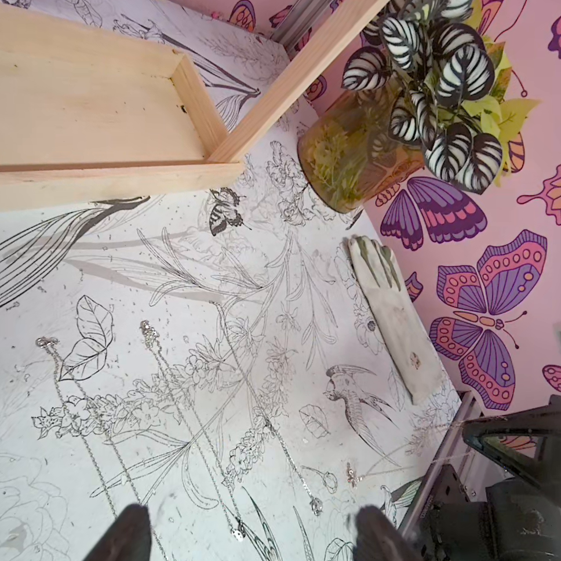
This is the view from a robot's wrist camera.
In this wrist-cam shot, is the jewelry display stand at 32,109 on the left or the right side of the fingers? left
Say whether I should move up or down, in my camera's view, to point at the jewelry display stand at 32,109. up
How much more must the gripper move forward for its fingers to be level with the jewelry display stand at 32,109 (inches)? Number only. 12.2
